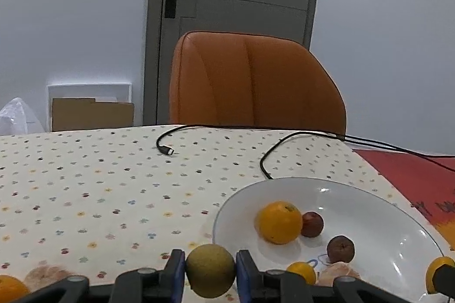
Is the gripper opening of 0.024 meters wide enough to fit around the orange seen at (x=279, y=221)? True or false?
False.

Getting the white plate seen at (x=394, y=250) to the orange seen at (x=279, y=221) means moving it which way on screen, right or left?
Left.

